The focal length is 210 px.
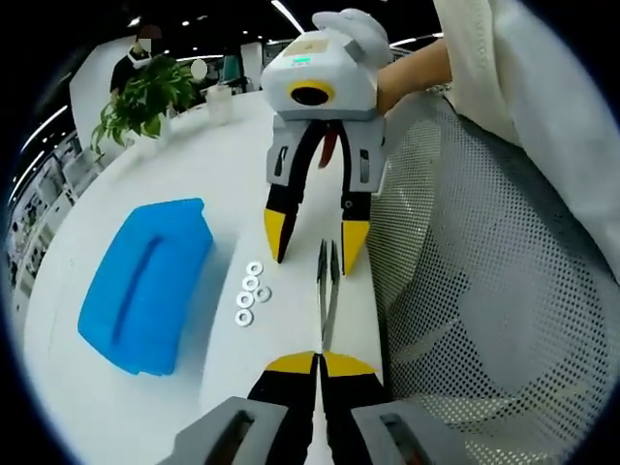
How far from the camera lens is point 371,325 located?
0.507ft

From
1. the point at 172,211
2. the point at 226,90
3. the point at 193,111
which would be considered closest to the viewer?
the point at 172,211

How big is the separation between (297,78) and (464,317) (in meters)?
0.18

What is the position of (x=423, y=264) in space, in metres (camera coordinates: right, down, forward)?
(0.095, 0.012, 0.172)

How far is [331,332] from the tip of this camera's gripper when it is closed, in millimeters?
36

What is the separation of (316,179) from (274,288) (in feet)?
0.57

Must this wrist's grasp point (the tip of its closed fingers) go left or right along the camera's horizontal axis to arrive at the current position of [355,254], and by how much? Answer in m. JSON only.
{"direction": "right", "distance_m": 0.024}

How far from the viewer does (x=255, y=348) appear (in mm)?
141

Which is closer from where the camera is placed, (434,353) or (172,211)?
(434,353)

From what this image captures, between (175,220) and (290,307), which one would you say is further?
(175,220)

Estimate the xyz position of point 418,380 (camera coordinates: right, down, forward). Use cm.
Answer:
(7.4, 9.7, 12.0)

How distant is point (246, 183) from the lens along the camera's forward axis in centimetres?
27.8

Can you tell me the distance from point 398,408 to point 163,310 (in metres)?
0.17

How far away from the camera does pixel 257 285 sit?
0.18 meters

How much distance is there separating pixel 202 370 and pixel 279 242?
5.16 inches

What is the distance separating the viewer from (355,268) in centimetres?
18.8

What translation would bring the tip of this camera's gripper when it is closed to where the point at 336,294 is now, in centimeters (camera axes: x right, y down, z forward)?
(1.0, -2.2, 5.7)

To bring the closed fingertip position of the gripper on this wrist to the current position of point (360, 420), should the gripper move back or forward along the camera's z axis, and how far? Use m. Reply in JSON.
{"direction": "back", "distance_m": 0.071}

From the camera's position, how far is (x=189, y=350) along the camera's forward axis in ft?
0.44

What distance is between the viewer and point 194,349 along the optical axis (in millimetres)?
135

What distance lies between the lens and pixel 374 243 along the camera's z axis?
23.5cm

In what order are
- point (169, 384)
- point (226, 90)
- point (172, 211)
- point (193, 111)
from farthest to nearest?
point (193, 111) > point (226, 90) > point (172, 211) > point (169, 384)

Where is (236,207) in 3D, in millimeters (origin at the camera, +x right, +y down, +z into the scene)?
(-108, -56, 243)

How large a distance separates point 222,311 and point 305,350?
0.08m

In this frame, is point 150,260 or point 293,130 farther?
point 150,260

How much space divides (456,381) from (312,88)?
20.1 cm

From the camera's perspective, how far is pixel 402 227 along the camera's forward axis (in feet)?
0.69
